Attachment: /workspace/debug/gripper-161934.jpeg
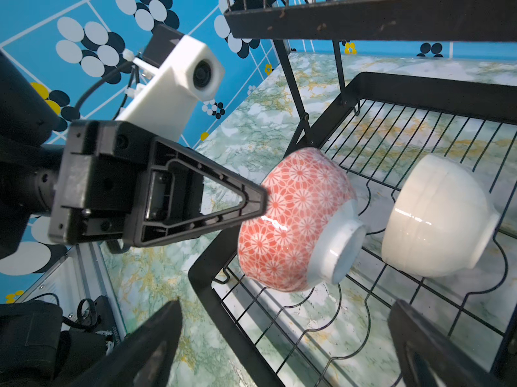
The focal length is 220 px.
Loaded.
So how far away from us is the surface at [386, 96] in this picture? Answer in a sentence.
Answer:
The surface at [386, 96] sits about 35.2 centimeters away.
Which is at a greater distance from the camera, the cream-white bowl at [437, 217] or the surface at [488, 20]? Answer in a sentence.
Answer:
The cream-white bowl at [437, 217] is further.
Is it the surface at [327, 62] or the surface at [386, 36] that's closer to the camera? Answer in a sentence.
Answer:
The surface at [386, 36] is closest.
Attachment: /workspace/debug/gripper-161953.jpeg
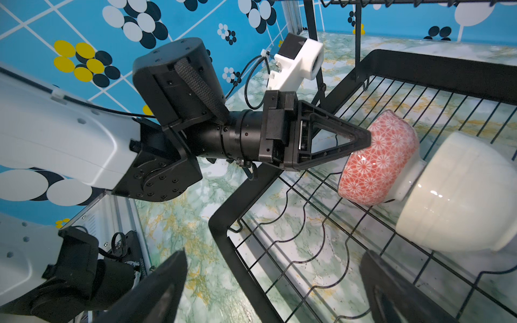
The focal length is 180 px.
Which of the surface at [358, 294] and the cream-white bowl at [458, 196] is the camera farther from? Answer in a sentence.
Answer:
I'd go with the surface at [358, 294].
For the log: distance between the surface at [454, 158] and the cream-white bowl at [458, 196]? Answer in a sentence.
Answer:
It's about 2.9 centimeters.
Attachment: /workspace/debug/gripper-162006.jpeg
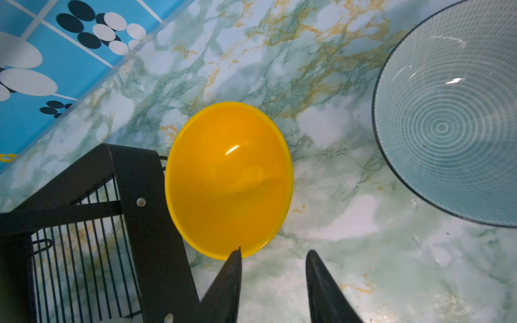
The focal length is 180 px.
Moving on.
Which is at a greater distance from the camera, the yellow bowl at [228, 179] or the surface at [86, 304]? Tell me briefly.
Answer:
Farther: the surface at [86, 304]
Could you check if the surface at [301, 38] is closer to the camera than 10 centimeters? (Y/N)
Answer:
N
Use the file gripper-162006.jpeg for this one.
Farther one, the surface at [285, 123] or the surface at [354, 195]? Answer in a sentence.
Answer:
That would be the surface at [285, 123].
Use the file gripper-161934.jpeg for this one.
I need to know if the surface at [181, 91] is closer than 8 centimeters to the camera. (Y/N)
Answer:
N
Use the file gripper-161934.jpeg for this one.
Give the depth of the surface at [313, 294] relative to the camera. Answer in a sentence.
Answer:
I'd say 26.9 centimeters.
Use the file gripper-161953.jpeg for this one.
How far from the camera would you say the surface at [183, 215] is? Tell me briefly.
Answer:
36.8 centimeters.
